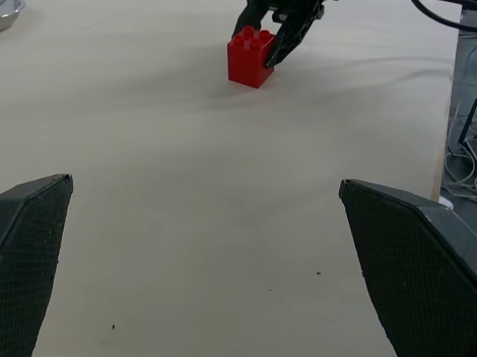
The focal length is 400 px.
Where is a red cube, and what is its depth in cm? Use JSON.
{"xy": [250, 48], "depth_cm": 34.7}
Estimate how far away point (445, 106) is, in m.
0.328
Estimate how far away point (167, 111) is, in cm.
32.5
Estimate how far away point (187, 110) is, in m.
0.326
